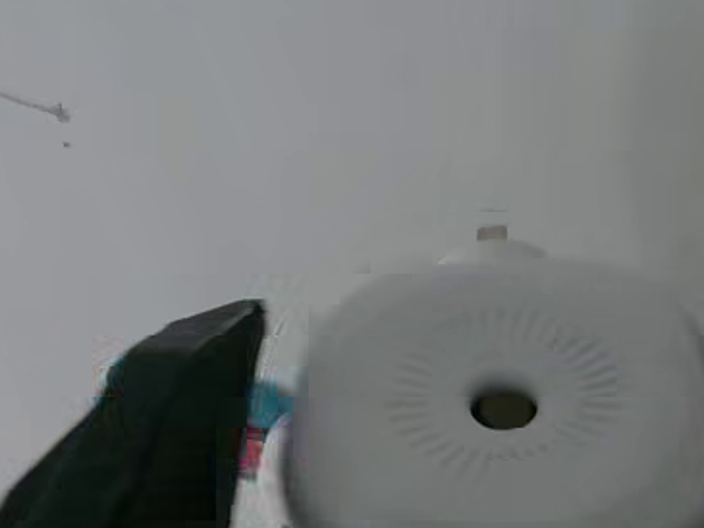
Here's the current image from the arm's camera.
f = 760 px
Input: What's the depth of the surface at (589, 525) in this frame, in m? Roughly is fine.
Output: ~0.07 meters
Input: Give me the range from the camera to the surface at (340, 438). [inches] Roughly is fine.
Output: ~3 inches
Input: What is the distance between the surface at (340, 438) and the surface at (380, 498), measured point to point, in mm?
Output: ~9 millimeters
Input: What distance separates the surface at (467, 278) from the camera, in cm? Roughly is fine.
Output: ~10 centimeters
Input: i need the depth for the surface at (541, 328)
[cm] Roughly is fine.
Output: ~9 centimeters
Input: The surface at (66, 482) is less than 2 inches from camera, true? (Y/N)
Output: N
